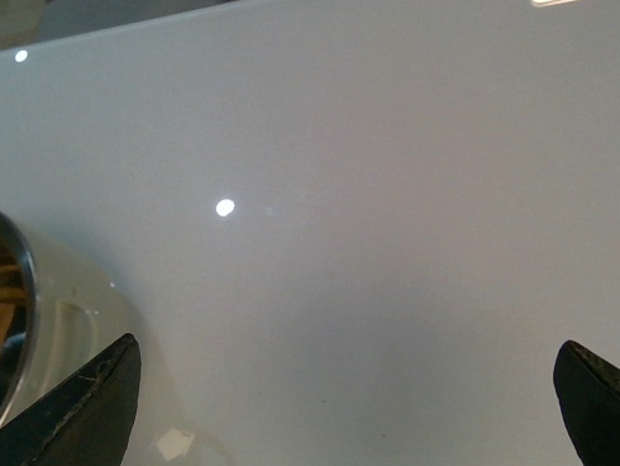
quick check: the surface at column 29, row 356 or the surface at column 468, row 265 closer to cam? The surface at column 29, row 356
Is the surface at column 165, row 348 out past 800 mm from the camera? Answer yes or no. No
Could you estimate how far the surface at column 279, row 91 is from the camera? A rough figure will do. 563 mm
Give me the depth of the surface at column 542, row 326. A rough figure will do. 394 mm
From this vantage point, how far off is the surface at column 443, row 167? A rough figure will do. 478 mm
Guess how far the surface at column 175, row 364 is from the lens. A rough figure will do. 438 mm
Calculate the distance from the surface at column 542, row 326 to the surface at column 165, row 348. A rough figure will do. 317 mm
